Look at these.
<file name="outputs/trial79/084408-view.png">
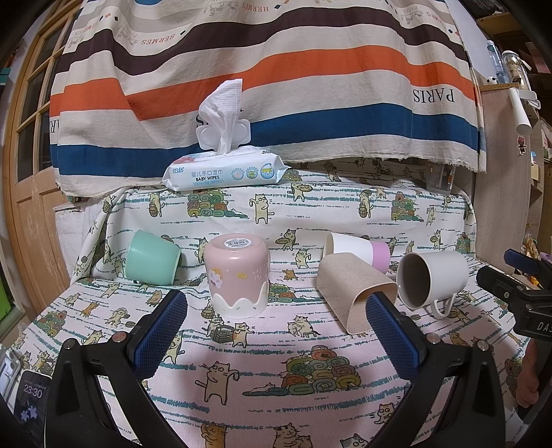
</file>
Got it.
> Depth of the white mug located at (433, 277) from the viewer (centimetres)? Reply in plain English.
I'd estimate 21.3 cm.
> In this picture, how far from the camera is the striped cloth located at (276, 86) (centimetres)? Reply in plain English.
Looks like 35.7 cm.
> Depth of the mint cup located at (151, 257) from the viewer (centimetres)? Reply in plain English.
Approximately 30.7 cm.
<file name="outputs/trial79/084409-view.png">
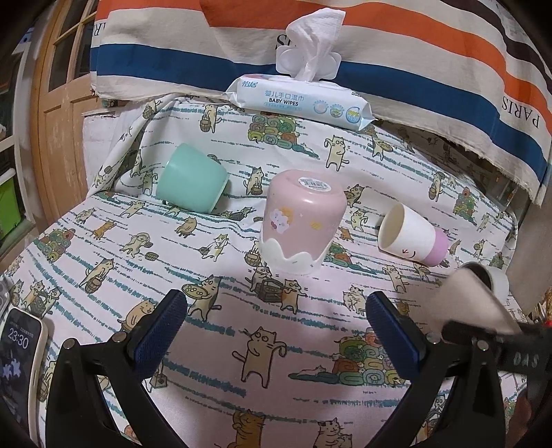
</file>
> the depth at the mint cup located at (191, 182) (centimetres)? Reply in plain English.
About 26.9 cm.
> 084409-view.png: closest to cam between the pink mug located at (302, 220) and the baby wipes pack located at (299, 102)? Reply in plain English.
The pink mug, it seems.
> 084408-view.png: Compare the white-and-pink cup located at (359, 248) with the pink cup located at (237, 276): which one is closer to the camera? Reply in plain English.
Going with the pink cup.
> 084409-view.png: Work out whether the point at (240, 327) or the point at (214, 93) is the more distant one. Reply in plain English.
the point at (214, 93)
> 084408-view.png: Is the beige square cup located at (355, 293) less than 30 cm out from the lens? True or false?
True
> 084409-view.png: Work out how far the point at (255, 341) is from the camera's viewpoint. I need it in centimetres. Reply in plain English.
The depth is 15.3 cm.
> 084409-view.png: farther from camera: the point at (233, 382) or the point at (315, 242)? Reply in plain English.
The point at (315, 242) lies farther out.
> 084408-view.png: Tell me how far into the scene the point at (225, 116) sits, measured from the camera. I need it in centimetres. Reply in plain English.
31.6 cm.
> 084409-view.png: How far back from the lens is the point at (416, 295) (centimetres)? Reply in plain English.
Maybe 23.0 cm.
